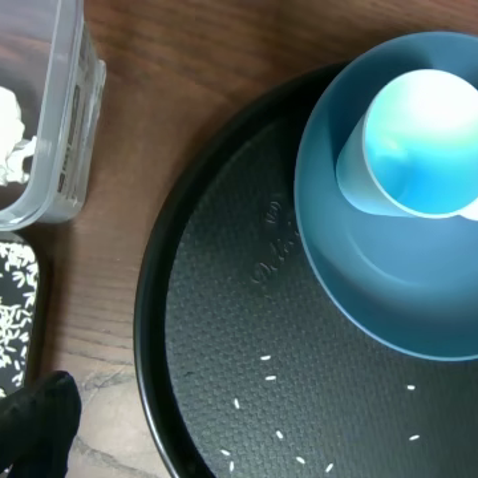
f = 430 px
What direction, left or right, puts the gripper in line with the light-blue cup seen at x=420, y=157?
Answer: right
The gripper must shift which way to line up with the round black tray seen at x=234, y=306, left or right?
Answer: left
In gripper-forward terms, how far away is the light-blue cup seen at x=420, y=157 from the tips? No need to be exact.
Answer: about 0.19 m
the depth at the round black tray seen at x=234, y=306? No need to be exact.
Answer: about 0.28 m
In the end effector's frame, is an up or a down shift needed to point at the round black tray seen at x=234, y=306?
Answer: down
